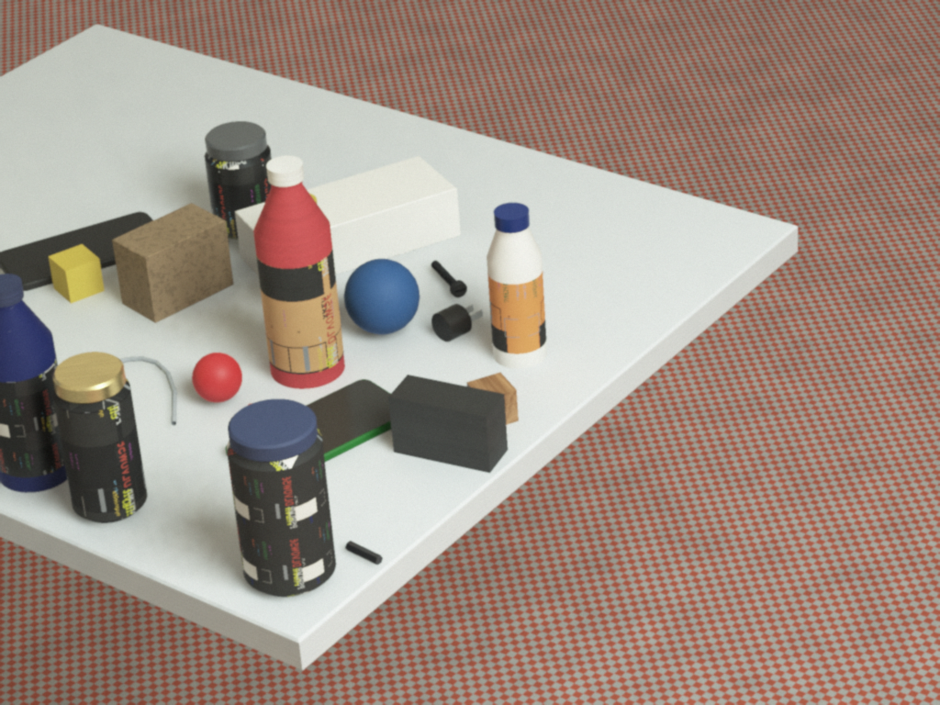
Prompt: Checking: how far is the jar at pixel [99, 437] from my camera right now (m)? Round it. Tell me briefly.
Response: That's 2.1 meters.

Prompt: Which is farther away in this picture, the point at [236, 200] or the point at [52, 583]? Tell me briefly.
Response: It's the point at [52, 583].

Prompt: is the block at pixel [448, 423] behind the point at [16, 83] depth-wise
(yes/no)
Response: No.

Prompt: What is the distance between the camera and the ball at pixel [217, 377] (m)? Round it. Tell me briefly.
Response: Its depth is about 2.2 meters.

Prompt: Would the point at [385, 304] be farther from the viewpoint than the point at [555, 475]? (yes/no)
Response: No.

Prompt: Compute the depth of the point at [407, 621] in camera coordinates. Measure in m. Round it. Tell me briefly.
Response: That's 3.1 meters.

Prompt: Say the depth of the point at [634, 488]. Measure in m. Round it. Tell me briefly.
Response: 3.3 meters.

